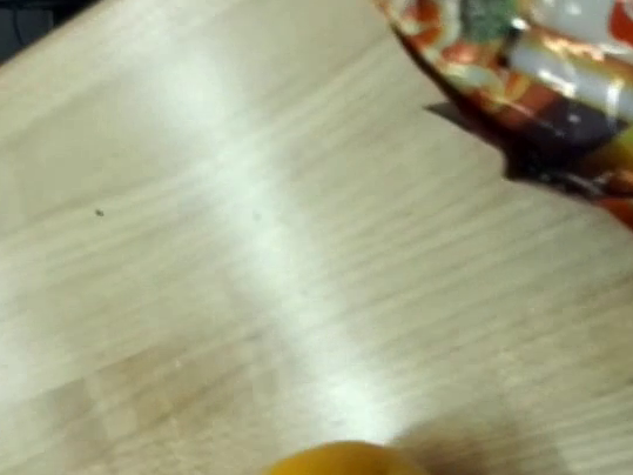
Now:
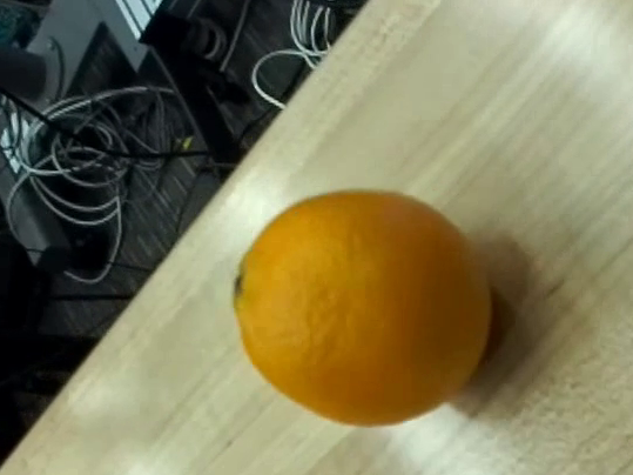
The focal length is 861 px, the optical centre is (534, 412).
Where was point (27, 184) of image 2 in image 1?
out of view
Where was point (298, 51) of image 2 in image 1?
out of view
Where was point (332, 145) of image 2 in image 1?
[72, 110]
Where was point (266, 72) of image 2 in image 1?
out of view
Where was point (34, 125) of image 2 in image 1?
out of view
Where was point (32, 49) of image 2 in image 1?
out of view
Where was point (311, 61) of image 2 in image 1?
out of view
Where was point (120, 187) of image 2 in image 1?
out of view
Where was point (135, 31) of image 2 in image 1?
out of view
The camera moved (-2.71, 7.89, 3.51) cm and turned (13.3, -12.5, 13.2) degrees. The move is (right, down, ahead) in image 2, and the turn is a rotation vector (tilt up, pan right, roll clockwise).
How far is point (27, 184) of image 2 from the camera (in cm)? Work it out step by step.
Same point in image 1: out of view, so can't triangulate
Depth by eye ≈ 194.7 cm
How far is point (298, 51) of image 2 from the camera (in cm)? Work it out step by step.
Same point in image 1: out of view, so can't triangulate
Depth by eye ≈ 155.5 cm
